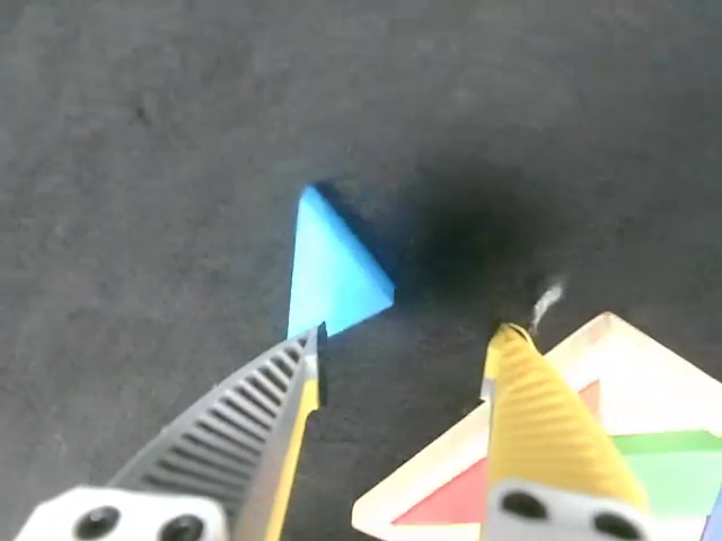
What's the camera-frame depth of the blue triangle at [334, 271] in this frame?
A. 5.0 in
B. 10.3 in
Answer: A
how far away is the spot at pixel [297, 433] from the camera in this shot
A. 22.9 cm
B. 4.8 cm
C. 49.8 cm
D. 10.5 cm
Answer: D
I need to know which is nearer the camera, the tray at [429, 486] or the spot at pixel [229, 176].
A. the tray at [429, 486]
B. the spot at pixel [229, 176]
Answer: B
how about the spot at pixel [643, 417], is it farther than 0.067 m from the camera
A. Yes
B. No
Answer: A
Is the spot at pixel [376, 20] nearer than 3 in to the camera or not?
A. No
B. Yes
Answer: A
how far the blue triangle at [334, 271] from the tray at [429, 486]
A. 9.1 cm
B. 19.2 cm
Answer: A
